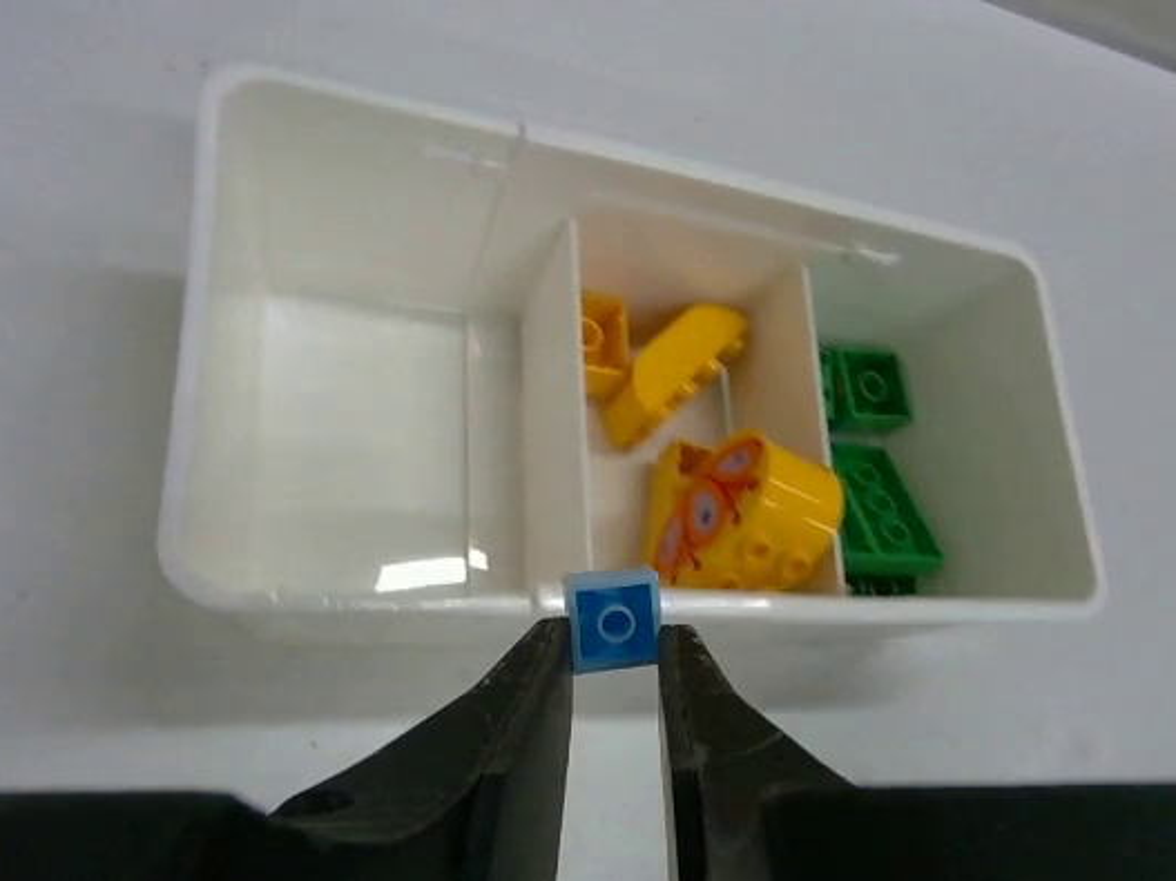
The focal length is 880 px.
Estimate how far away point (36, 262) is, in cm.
27.4
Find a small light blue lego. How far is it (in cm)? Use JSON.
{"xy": [610, 607], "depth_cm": 14.9}
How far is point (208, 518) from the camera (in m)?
0.211
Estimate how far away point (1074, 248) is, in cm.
49.4
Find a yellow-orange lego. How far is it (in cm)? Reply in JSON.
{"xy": [690, 351], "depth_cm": 32.0}
